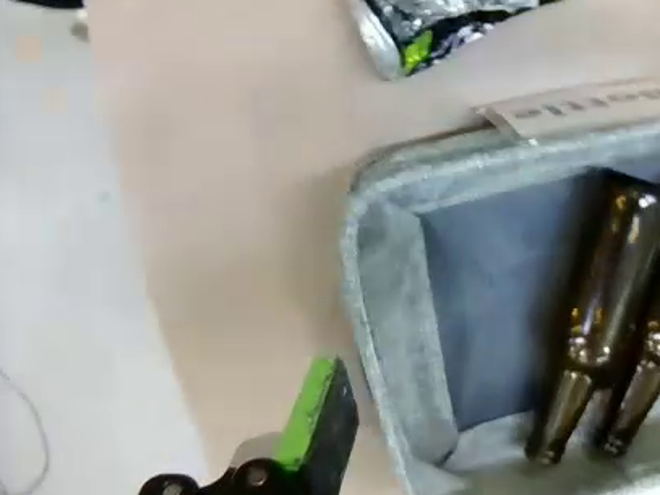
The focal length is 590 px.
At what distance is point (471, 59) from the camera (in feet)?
1.11

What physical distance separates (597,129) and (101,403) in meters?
1.31

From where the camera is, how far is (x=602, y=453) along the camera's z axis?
35.8 cm

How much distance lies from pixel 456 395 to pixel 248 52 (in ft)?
0.84

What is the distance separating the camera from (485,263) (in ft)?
1.17

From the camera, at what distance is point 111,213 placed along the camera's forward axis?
1.19m

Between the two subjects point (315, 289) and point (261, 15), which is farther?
point (315, 289)

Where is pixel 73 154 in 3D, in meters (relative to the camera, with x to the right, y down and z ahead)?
(-0.549, -0.185, 1.162)

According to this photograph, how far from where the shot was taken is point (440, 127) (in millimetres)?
348

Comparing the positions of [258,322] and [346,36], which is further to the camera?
[258,322]

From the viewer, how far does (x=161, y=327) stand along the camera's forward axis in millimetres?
379

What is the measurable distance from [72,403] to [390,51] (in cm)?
129.3

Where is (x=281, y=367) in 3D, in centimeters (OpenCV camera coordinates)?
(-3.3, 7.9, 38.4)

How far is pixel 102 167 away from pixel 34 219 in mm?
211

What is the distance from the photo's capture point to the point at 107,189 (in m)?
1.18

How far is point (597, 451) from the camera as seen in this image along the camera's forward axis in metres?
0.36

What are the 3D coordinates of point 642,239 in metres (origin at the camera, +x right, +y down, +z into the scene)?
(0.177, -0.002, 0.302)

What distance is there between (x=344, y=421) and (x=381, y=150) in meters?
0.24

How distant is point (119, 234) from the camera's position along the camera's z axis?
1.20m

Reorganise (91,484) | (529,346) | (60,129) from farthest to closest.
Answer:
1. (91,484)
2. (60,129)
3. (529,346)

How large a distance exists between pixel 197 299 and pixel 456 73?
217mm

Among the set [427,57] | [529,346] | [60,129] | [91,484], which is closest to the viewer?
[427,57]
